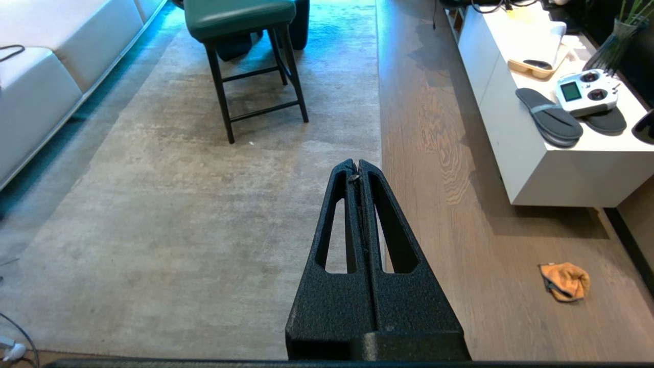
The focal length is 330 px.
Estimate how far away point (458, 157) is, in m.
1.570
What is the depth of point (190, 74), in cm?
208.5
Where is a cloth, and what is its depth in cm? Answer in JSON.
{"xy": [564, 281], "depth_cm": 114.3}
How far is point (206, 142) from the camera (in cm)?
170.1
